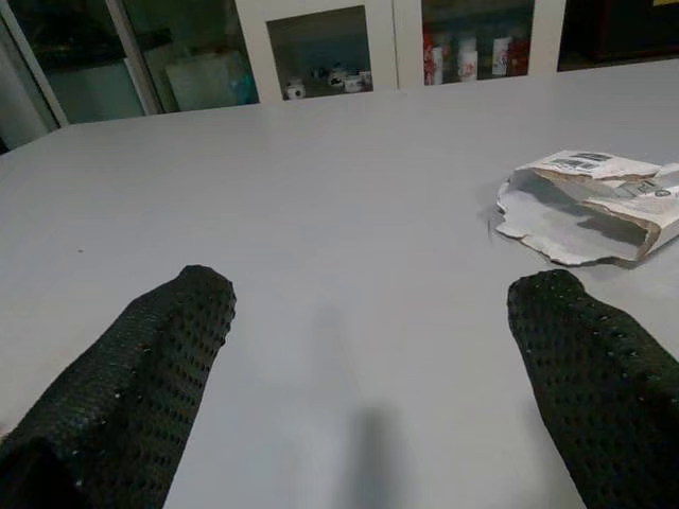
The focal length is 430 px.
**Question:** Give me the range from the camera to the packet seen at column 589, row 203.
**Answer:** 10.9 in

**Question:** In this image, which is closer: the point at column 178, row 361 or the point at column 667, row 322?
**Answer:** the point at column 178, row 361

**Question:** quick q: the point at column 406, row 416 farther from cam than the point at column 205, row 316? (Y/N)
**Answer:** Y

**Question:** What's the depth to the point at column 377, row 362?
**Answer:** 8.8 in

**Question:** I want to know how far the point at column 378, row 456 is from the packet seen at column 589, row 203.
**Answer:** 8.4 in

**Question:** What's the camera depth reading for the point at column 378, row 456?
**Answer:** 7.1 in

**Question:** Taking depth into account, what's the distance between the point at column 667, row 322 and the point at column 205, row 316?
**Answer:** 9.2 in

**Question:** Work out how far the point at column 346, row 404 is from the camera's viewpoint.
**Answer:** 8.1 in

